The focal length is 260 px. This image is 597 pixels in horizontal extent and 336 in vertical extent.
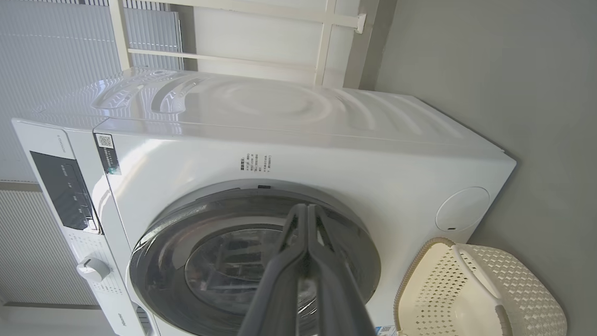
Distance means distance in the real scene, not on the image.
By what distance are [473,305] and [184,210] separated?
0.60 meters

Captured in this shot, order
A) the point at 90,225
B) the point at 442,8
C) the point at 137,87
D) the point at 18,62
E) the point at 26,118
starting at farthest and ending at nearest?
the point at 18,62 > the point at 442,8 > the point at 137,87 > the point at 90,225 > the point at 26,118

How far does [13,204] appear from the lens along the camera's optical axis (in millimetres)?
1220

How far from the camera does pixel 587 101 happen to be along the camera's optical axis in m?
0.33

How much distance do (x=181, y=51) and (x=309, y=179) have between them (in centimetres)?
92.6

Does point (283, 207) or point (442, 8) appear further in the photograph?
point (442, 8)

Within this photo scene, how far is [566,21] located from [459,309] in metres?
0.57

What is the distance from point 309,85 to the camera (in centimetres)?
70.1

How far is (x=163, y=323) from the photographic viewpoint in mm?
577

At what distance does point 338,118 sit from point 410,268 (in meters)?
0.34

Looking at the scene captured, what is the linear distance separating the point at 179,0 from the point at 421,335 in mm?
1212

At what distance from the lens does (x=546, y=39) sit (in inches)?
15.50

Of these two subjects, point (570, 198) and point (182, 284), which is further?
point (182, 284)

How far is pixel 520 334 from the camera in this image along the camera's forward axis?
313mm

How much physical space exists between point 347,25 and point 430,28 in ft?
1.24

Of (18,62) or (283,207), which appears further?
(18,62)

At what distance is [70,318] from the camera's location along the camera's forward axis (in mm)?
1588

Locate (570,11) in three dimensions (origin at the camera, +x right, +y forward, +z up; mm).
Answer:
(403, 354, 232)

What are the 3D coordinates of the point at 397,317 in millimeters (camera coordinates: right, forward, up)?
(221, 565, -333)

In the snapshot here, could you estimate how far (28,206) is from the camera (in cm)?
123.5

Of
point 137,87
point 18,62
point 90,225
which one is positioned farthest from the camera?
point 18,62

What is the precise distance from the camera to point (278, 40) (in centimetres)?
104.3

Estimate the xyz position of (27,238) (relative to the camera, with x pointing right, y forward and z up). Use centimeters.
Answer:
(-146.8, 132.5, -38.0)
